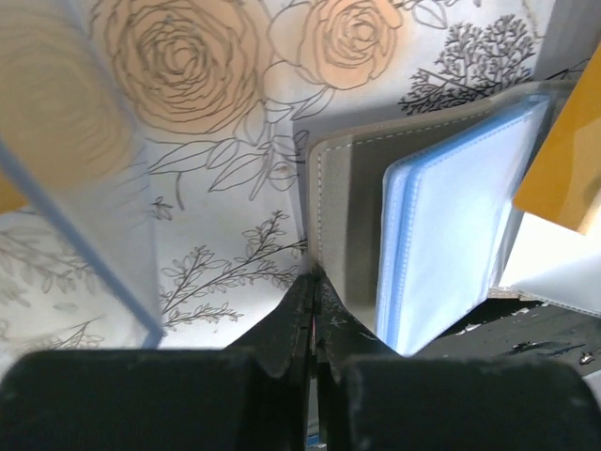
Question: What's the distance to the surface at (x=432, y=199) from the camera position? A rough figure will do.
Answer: 5in.

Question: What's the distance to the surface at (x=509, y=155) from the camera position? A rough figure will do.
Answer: 5in.

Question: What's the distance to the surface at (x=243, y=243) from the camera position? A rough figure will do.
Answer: 5in.

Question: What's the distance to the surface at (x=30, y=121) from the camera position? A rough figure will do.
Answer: 3in.

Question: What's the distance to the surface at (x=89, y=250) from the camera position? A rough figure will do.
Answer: 5in.

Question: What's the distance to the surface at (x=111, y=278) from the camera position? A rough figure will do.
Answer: 5in.

